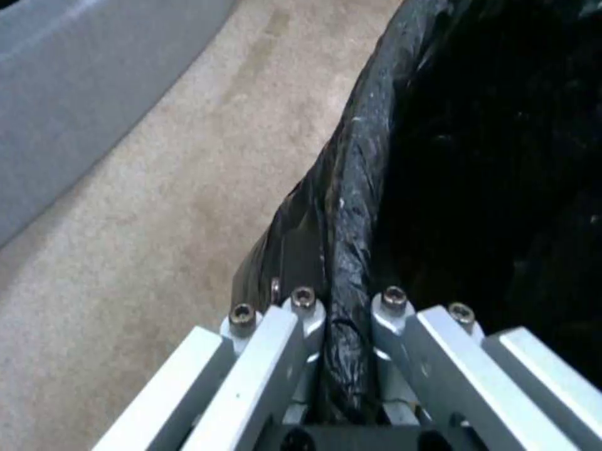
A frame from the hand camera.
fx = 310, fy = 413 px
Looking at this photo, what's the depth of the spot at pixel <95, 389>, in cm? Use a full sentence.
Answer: The spot at pixel <95, 389> sits 35.8cm from the camera.
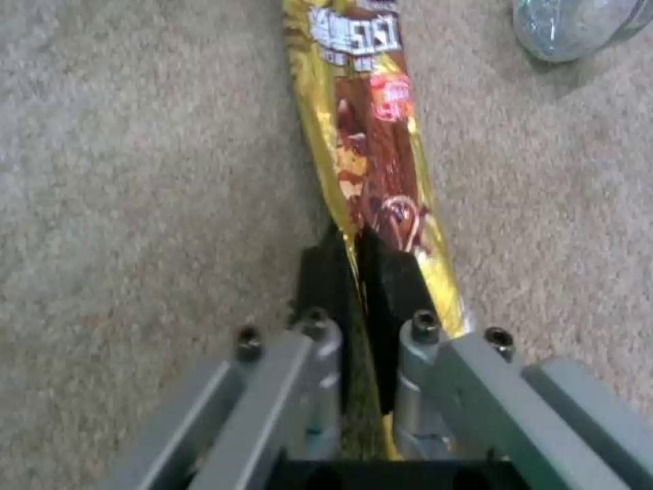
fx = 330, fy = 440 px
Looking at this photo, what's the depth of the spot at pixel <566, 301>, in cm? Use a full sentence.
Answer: The spot at pixel <566, 301> sits 16.8cm from the camera.
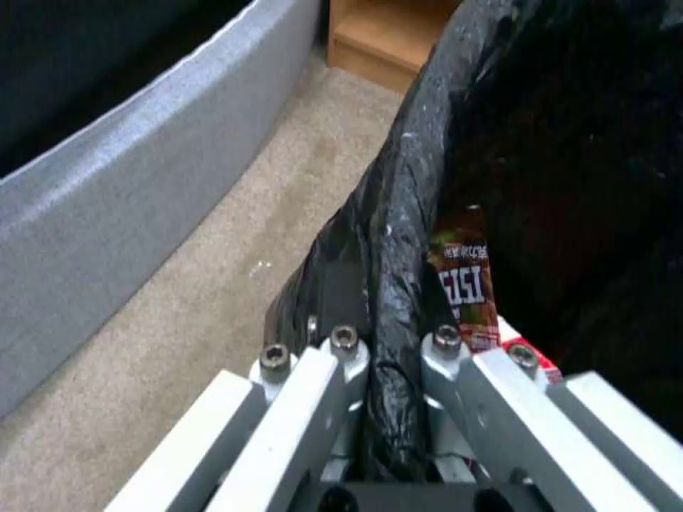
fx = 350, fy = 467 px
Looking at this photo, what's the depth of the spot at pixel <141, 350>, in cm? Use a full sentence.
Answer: The spot at pixel <141, 350> sits 45.2cm from the camera.
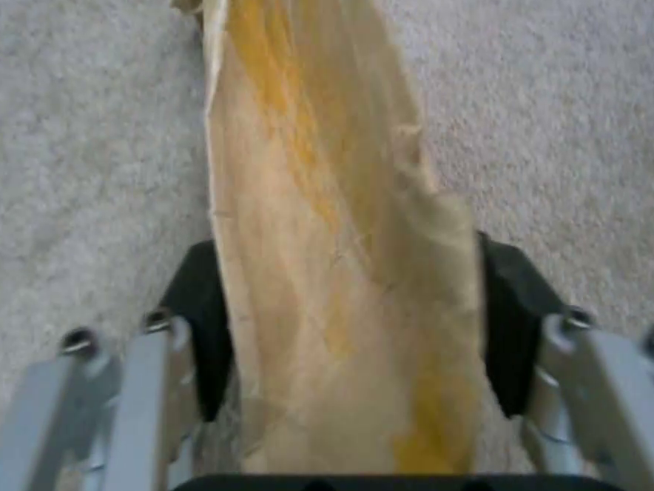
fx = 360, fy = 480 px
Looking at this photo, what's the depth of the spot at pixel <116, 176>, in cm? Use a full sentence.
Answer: The spot at pixel <116, 176> sits 13.4cm from the camera.
